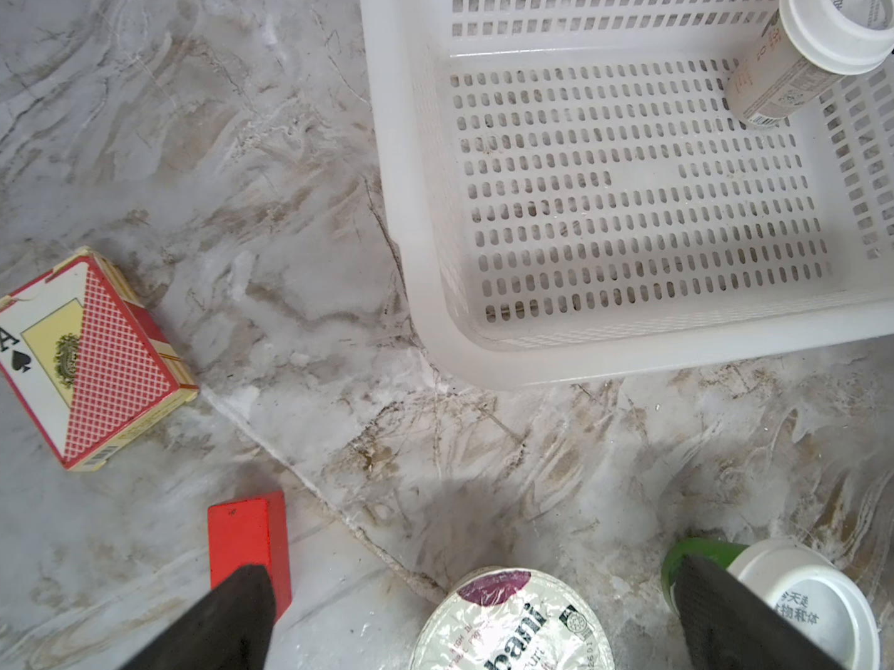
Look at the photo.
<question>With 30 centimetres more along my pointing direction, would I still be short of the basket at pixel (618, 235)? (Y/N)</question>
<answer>N</answer>
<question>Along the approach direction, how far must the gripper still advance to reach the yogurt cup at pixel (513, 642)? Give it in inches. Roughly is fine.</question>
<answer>Moving straight along its axis, the tool tip reaches the level of the yogurt cup at pixel (513, 642) after 2 inches.</answer>
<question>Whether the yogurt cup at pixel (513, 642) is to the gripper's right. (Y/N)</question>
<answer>Y</answer>
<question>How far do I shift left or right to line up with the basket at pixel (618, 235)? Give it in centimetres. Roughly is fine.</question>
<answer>In the left-right direction, the basket at pixel (618, 235) is displaced from the claw by 9 centimetres right.</answer>
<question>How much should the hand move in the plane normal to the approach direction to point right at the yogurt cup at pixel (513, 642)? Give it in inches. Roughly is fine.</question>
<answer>The in-plane displacement from the gripper axis to the yogurt cup at pixel (513, 642) amounts to 1 inch right and 4 inches down.</answer>
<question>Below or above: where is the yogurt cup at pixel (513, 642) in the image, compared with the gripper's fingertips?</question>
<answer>The yogurt cup at pixel (513, 642) appears below the gripper's fingertips in the image.</answer>
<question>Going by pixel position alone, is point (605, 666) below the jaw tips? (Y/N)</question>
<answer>Y.</answer>
